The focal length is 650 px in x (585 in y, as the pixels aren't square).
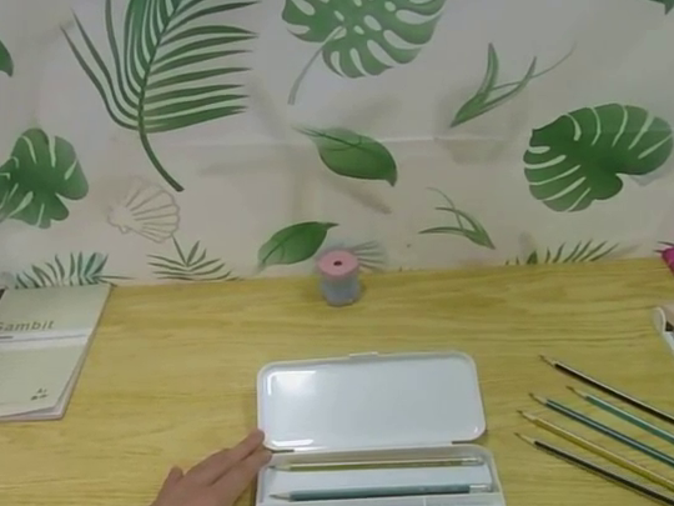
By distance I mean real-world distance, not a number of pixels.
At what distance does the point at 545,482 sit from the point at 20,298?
2.055 feet

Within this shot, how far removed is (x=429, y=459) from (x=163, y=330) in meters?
0.331

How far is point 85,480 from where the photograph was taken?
581mm

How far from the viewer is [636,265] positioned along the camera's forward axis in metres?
0.760

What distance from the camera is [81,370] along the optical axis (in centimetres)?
68.0

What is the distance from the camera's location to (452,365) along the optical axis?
601mm

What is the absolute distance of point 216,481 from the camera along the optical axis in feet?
1.651

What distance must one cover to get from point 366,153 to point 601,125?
0.226m

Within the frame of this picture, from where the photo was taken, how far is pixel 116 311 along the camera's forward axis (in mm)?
754

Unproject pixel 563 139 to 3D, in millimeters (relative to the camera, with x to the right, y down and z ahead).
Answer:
(221, -123, 641)

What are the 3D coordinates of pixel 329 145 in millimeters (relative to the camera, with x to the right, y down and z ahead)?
(-8, -118, 632)

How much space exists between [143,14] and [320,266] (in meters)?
0.340

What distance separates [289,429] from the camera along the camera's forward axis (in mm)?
582

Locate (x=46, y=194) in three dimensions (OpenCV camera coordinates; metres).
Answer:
(-0.314, -0.071, 0.679)

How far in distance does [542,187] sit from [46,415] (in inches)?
22.35

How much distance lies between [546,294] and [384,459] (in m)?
0.290

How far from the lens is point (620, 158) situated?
659mm

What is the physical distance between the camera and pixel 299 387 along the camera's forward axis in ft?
1.949
